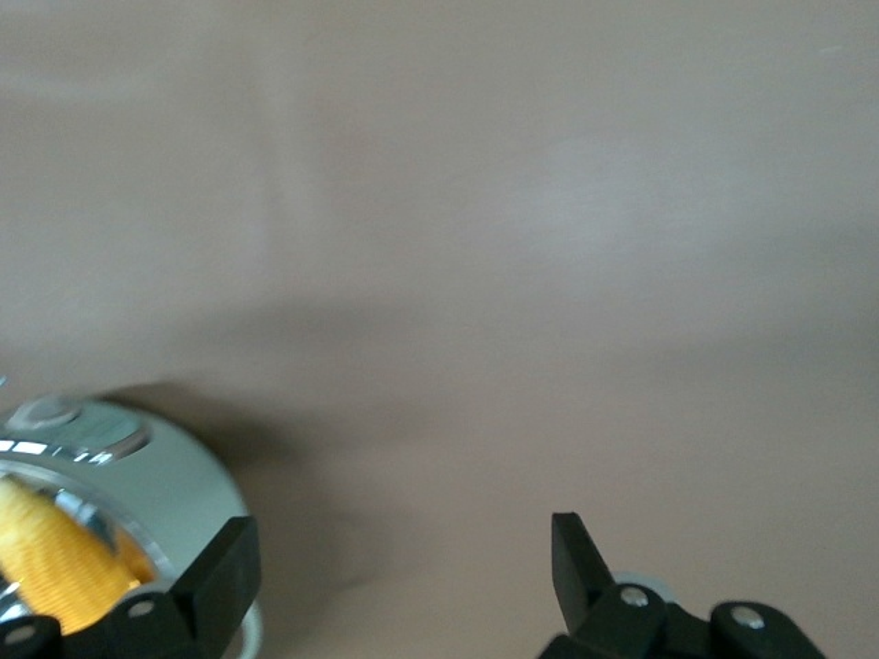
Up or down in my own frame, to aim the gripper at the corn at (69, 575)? Down.
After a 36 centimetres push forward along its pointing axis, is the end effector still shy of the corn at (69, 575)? No.
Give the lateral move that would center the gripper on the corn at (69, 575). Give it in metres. Left 0.245 metres.
